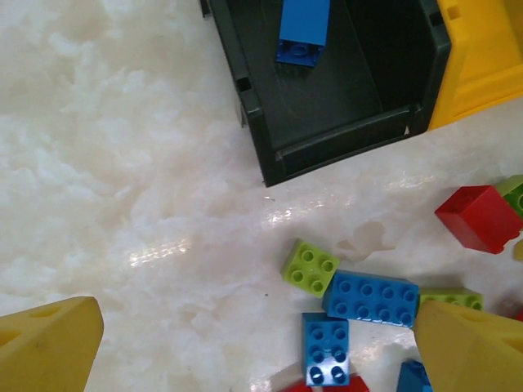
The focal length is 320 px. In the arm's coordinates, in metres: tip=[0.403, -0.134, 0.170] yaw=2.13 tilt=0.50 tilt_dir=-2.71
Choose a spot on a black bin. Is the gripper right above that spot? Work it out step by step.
Black bin: at (344, 139)
Where the gripper would land: (244, 251)
Error right in the image ≈ 0.065 m
Error up in the image ≈ 0.079 m
Image right, in the arm's axes = (cos(yaw), sin(yaw)) = (cos(2.13), sin(2.13)) = (-0.531, 0.848)
Image up, in the arm's axes = (-sin(yaw), cos(yaw)) = (-0.848, -0.531)
Move = error right × image right + error up × image up = 0.065 × (-0.531, 0.848) + 0.079 × (-0.848, -0.531) = (-0.102, 0.013) m
New position = tip + move = (0.403, -0.134) + (-0.102, 0.013) = (0.301, -0.121) m
Length of the move = √((-0.102)² + 0.013²) = 0.103 m
Lined up (within 0.02 m)? 0.103 ≥ 0.02, so no
